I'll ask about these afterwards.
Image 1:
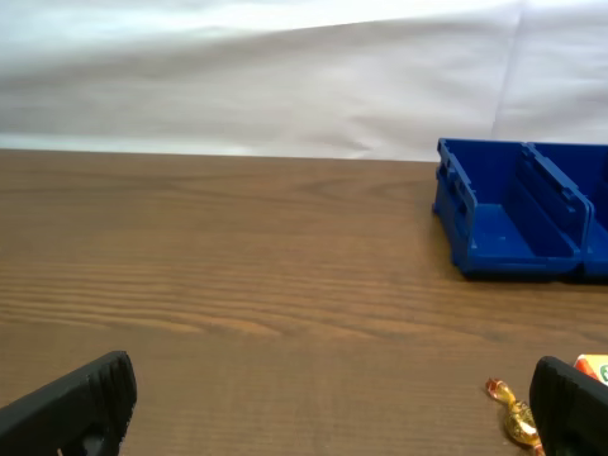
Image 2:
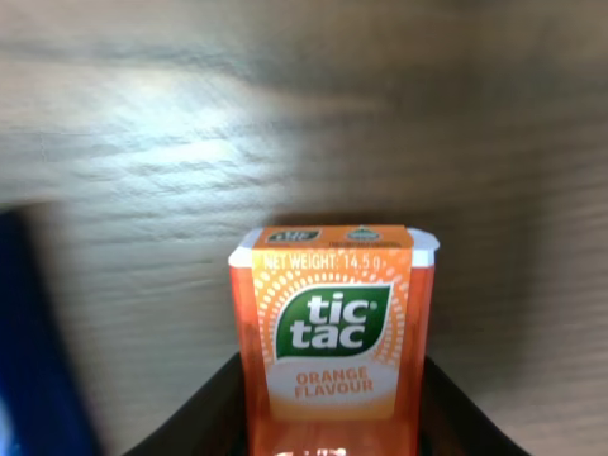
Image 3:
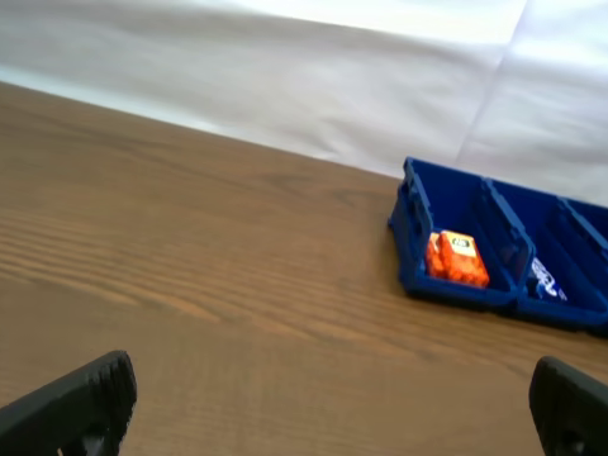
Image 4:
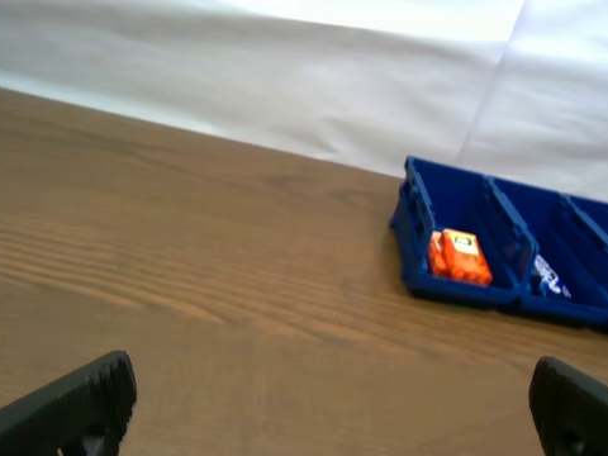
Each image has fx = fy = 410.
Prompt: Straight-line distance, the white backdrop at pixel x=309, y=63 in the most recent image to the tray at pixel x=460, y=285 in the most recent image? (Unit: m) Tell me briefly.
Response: Straight line: 0.338 m.

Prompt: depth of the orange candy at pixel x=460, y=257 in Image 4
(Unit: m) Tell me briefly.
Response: Roughly 0.376 m.

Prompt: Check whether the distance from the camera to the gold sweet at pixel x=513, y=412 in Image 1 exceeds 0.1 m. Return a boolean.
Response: True

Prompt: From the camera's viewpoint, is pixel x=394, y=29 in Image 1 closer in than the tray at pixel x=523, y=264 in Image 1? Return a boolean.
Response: False

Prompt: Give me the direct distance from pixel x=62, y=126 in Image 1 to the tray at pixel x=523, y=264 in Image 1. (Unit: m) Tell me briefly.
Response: roughly 0.630 m

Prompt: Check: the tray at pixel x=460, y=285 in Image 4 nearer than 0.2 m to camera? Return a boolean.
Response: False

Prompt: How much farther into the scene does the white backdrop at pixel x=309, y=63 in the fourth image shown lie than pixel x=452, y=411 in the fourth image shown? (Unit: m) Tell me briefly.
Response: About 0.240 m.

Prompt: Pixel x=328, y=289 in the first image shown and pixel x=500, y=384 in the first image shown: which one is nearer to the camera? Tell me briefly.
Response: Looks like pixel x=500, y=384 in the first image shown.

